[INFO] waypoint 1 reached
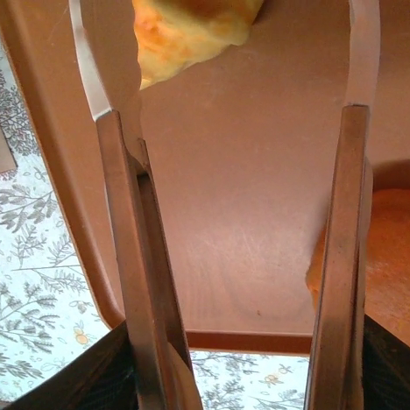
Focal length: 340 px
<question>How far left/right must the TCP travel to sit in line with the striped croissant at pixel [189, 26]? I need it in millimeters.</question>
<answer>left by 24 mm</answer>
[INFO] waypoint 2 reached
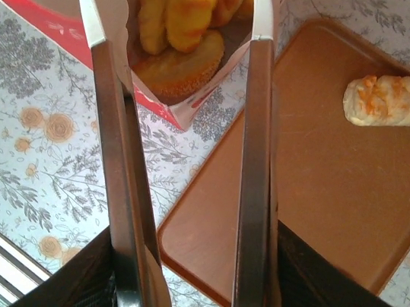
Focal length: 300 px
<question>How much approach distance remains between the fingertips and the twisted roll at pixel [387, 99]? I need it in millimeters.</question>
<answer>approx. 251 mm</answer>
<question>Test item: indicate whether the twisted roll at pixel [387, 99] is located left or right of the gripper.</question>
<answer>right</answer>
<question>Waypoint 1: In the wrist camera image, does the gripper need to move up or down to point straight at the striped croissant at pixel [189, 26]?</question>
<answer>up</answer>
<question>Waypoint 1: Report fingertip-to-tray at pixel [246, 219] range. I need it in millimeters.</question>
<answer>approx. 126 mm</answer>
